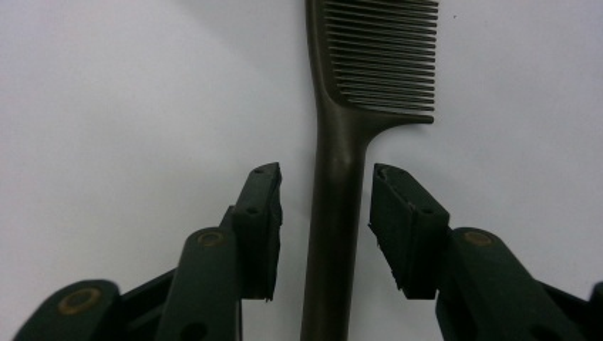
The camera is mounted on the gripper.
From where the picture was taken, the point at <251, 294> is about 75 millimetres away.
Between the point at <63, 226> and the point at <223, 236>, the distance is 96 millimetres.
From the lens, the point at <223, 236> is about 69 millimetres away.
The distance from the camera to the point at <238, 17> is 117 millimetres.
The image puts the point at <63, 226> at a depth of 124 millimetres.
